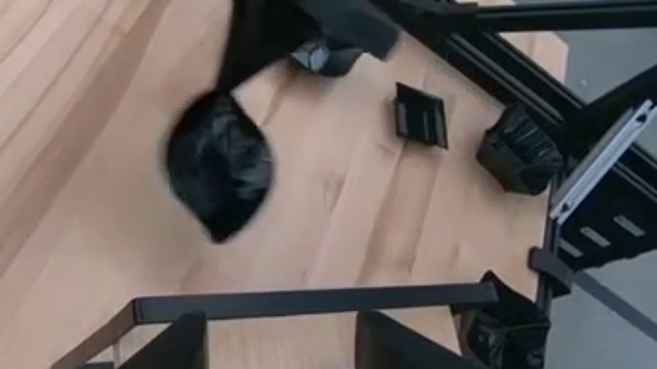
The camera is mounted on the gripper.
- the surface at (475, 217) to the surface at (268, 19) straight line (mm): 346
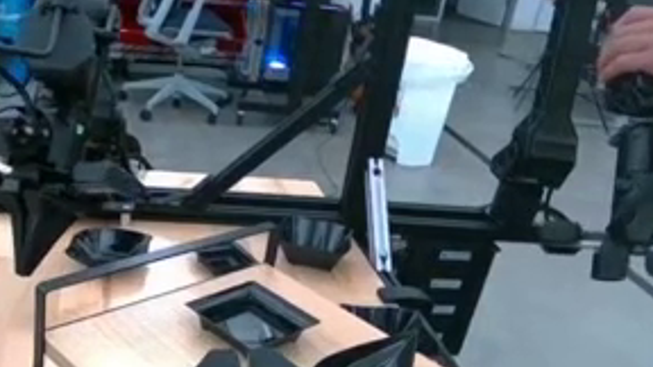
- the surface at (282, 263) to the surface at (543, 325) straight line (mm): 2040
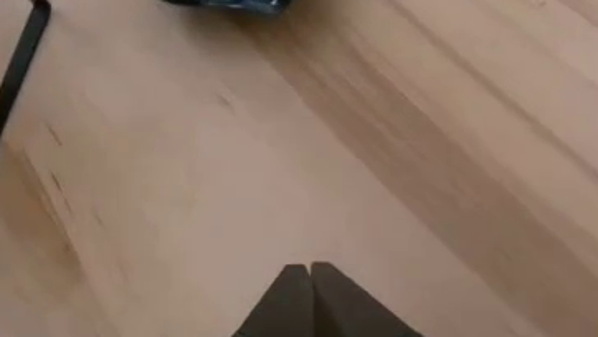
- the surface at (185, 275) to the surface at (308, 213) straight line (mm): 51
